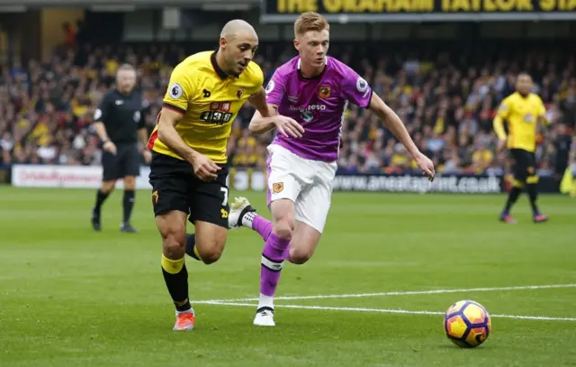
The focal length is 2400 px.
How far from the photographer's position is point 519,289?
22359 mm

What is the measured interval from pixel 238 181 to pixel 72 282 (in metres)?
49.0

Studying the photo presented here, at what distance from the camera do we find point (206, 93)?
1655cm

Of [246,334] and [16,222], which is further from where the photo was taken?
[16,222]

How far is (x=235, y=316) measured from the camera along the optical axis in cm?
1820

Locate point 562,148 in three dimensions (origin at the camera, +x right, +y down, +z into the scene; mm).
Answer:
(7726, -986, 67500)

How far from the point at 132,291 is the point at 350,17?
5272 centimetres

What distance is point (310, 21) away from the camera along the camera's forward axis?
702 inches

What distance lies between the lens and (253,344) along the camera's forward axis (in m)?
15.2

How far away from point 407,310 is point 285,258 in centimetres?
130

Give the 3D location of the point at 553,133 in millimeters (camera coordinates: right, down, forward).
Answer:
(7839, -1486, 70812)

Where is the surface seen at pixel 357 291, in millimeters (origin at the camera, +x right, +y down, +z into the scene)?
(636, 984, 21891)

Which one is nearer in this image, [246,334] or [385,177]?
[246,334]

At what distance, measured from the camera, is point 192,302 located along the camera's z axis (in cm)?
2003

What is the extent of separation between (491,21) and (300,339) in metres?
60.1

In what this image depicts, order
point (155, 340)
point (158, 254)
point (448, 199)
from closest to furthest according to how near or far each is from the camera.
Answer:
point (155, 340)
point (158, 254)
point (448, 199)

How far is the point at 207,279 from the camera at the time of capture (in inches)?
946

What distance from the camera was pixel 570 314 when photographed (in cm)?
1850

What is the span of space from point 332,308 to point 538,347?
4.46 metres

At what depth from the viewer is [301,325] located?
1720cm

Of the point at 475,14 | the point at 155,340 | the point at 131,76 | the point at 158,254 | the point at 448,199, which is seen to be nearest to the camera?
the point at 155,340

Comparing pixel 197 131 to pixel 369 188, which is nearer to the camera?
pixel 197 131

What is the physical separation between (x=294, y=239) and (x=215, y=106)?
90.7 inches
